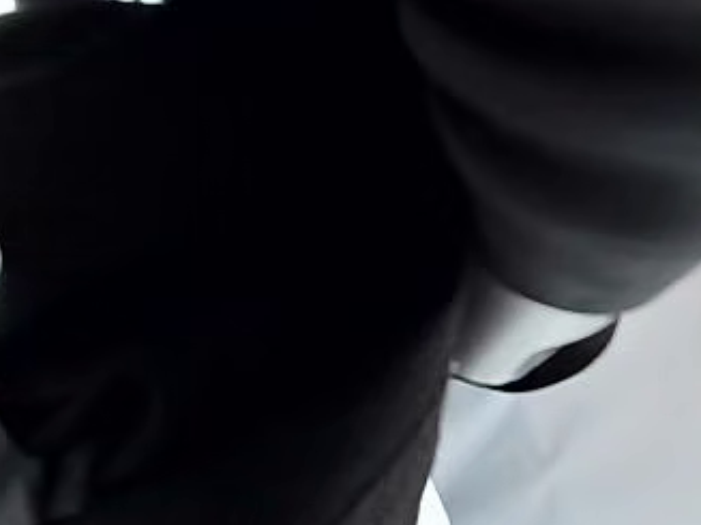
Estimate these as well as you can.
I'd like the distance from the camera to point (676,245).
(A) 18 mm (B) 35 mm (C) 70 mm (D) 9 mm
C
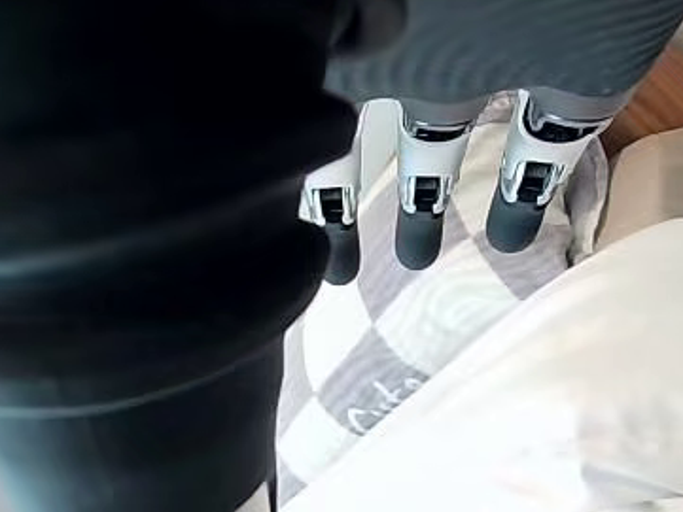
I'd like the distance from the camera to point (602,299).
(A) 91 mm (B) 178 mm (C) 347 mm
C
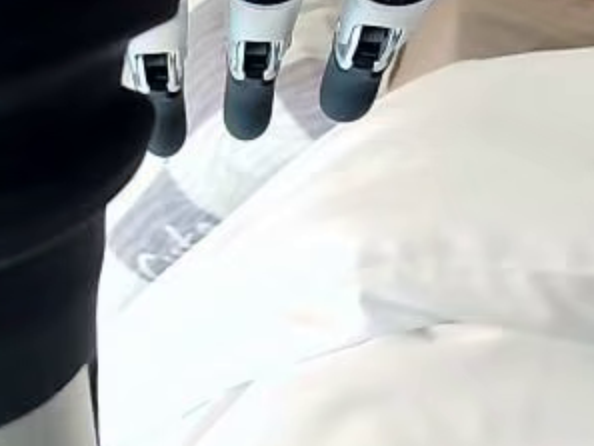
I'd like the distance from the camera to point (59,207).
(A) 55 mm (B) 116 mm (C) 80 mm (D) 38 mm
A
